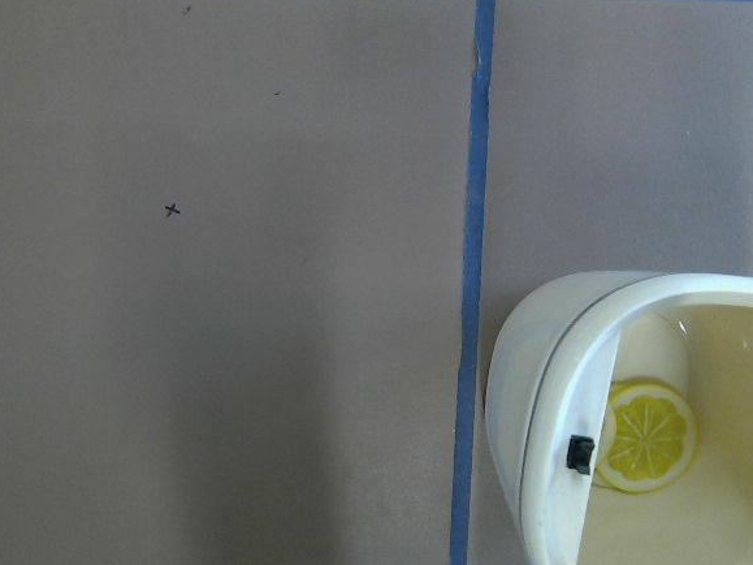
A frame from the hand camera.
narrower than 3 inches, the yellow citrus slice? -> yes
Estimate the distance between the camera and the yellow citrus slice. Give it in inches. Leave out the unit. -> 12.9
